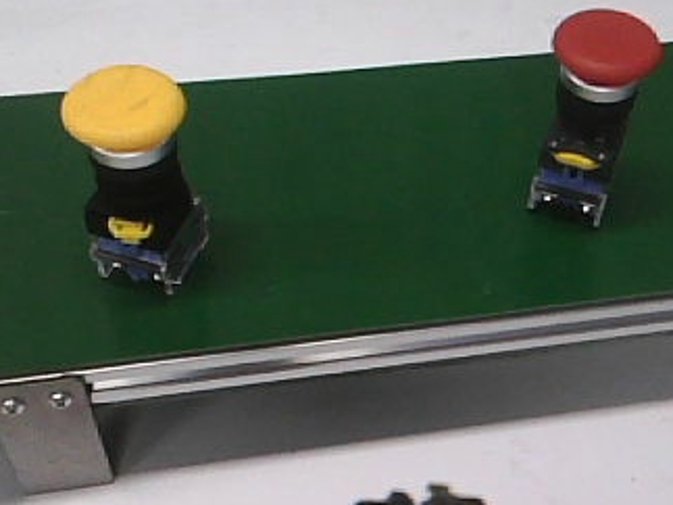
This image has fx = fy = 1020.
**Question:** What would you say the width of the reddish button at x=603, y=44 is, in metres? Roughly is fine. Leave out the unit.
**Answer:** 0.04

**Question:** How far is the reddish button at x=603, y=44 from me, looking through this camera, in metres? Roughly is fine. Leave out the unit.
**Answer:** 0.35

